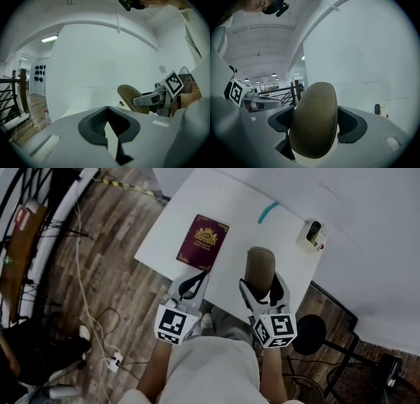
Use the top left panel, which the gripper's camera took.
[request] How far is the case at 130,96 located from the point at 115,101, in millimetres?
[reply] Around 525 millimetres.
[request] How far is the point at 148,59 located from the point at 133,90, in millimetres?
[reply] Around 1075 millimetres.
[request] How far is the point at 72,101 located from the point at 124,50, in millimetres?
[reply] Around 1001 millimetres.
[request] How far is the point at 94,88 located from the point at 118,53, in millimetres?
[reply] Around 572 millimetres.
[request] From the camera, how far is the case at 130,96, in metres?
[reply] Estimated at 0.166 metres.
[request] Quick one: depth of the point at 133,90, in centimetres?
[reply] Somewhere near 17.6 centimetres.
